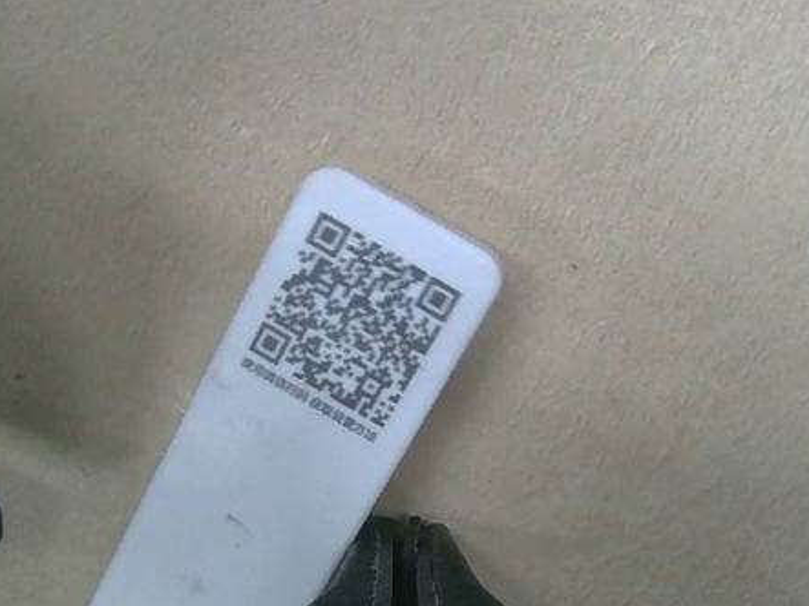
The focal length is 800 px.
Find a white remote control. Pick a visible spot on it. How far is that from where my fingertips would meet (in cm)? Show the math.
Where the fingertips would meet: pixel (408, 529), depth ≈ 14.8 cm
White remote control: pixel (373, 287), depth ≈ 12.3 cm
Ahead = object depth − fingertip depth = 12.3 − 14.8 = -2.5 cm
Right of the fingertips ≈ -0.5 cm
Down from the fingertips ≈ -4.2 cm
Distance = √(ahead² + right² + down²) = √((-2.5)² + (-0.5)² + (-4.2)²) = 4.9 cm
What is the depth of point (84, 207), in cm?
14.7
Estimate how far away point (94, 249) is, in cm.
14.9
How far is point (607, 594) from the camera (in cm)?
15.3
